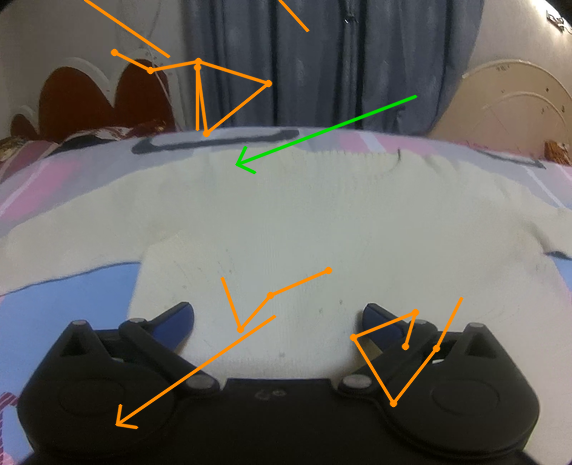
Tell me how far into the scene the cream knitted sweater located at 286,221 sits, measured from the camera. It's 212 millimeters away.
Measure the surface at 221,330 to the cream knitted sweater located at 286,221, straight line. 103 millimeters
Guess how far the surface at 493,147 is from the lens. The depth is 1122 millimeters.
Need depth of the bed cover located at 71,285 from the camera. Somewhere near 163 millimeters.
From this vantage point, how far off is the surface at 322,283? Maybe 169 millimeters.
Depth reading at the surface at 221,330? Roughly 145 millimeters from the viewpoint.
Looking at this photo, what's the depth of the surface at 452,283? It's 162 millimeters away.
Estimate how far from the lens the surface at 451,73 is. The camera is 832 millimeters from the surface at 451,73.
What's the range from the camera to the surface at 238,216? Looks like 217 millimeters.
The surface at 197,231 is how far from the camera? It's about 205 millimeters away.
